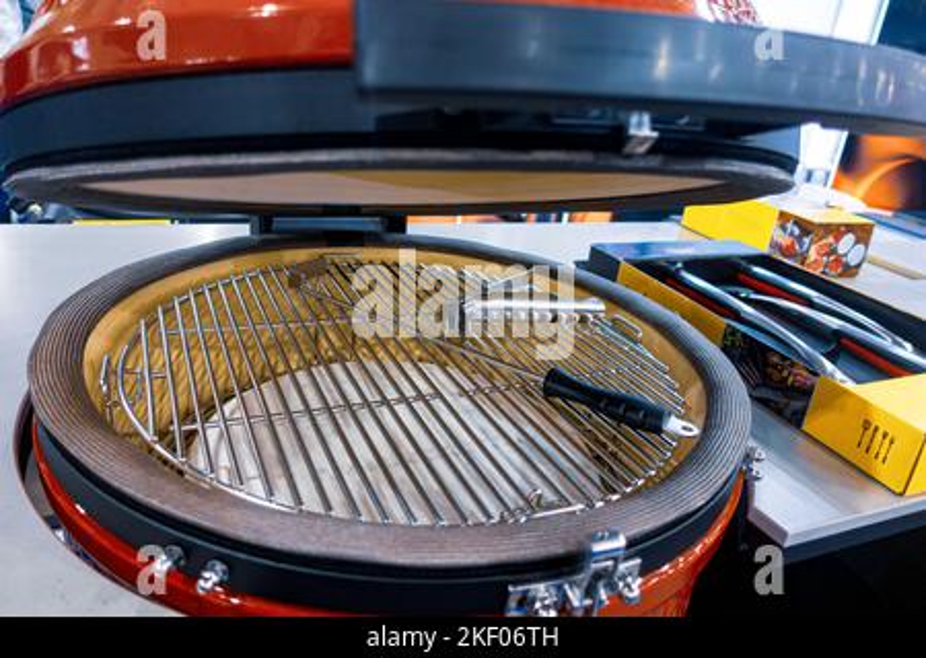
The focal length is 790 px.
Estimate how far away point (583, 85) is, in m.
0.35
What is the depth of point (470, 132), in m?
0.43
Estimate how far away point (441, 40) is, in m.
0.35
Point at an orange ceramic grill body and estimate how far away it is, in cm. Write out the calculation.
Pixel: (243, 605)
Opposite edges: (64, 525), (694, 580)
Size in the image = √((694 − 64)² + (580 − 525)²) = 632 px
Physical size ≈ 41.1 cm
Depth = focal length × physical size / size in the image = 790 × 41.1 / 632 = 51.4 cm
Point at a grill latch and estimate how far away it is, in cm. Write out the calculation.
Pixel: (583, 585)
Opposite edges: (507, 613), (638, 560)
Size in the image = √((638 − 507)² + (613 − 560)²) = 141 px
Physical size ≈ 8.5 cm
Depth = focal length × physical size / size in the image = 790 × 8.5 / 141 = 47.6 cm
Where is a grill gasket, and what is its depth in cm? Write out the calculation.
Pixel: (369, 537)
Opposite edges: (36, 408), (727, 476)
Size in the image = √((727 − 36)² + (476 − 408)²) = 694 px
Physical size ≈ 44.9 cm
Depth = focal length × physical size / size in the image = 790 × 44.9 / 694 = 51.1 cm
